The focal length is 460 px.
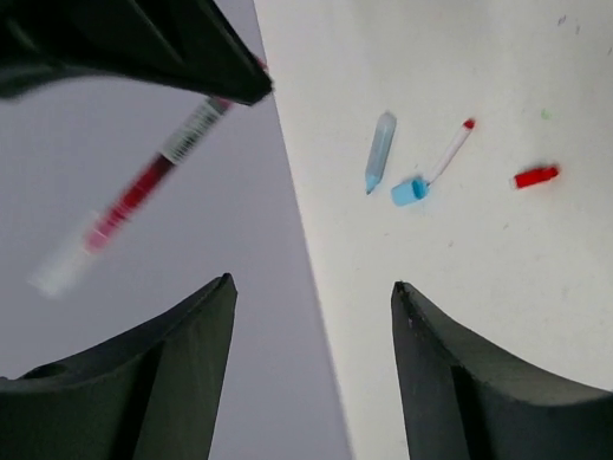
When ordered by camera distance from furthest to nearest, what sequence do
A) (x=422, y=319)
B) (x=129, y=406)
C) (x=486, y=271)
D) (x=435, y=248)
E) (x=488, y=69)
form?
(x=435, y=248) → (x=486, y=271) → (x=488, y=69) → (x=422, y=319) → (x=129, y=406)

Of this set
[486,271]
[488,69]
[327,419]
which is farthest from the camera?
[327,419]

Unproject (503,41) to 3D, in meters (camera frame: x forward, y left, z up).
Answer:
(0.383, -0.167, 0.159)

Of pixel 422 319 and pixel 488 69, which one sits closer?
pixel 422 319

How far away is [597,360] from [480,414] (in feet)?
1.184

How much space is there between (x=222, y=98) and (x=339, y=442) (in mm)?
682

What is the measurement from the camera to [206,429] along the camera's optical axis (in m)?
0.122

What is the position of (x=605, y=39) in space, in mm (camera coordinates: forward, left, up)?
(309, -208, 132)

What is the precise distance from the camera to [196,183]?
728 millimetres

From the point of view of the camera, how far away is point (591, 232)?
0.338 metres

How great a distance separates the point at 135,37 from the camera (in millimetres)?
182

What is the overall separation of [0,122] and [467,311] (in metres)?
0.639

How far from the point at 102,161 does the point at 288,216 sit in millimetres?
294

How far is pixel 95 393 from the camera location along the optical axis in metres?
0.066

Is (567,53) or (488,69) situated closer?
(567,53)

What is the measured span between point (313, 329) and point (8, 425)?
72.6 cm

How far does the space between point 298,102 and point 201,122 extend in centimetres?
56.0

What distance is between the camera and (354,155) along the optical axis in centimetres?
61.2

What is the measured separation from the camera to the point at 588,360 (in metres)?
0.354

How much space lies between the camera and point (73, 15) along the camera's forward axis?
177 mm

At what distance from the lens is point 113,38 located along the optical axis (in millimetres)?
181

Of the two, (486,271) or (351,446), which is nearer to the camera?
(486,271)

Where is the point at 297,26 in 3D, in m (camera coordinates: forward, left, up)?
(0.706, 0.014, 0.309)
